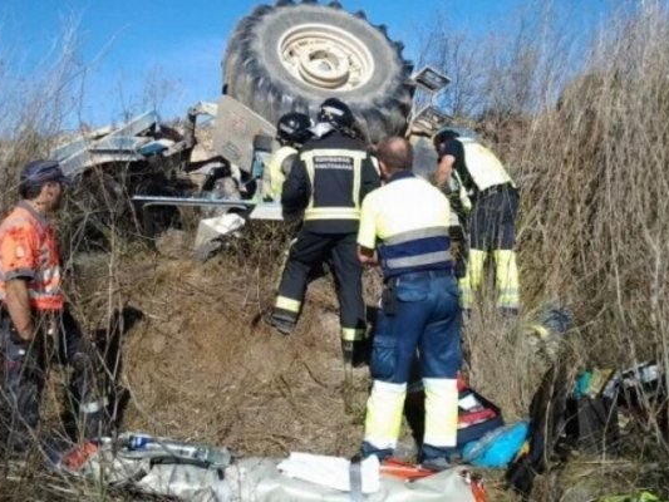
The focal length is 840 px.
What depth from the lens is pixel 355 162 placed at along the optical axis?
586cm

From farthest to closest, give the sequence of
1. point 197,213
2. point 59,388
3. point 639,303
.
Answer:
1. point 197,213
2. point 59,388
3. point 639,303

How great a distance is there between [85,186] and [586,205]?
3.91 meters

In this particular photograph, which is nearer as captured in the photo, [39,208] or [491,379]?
[39,208]

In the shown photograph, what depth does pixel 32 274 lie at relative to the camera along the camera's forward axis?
4.10 metres

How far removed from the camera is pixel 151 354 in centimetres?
580

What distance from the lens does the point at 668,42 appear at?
619cm

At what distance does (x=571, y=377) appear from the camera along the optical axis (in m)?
4.33

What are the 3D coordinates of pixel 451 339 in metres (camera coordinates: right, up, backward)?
(0.64, -0.48, -4.55)

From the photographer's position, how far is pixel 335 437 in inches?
193

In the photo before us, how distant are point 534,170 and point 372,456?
3654mm

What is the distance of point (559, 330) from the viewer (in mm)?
5360

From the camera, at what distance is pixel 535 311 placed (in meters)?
5.98

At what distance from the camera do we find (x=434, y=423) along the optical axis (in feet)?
14.6

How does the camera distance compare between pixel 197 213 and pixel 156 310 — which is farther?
pixel 197 213

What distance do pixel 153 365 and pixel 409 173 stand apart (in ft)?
7.51

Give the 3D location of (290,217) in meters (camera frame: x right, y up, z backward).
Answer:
(-0.32, 0.24, -6.06)

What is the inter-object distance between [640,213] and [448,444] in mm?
1554

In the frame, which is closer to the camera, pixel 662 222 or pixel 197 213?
pixel 662 222

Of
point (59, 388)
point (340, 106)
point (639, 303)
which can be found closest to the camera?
point (639, 303)

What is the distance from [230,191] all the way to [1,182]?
2.45 metres

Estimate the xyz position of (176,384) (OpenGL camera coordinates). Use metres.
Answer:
(-1.04, -0.88, -5.49)

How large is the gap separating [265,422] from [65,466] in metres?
1.70
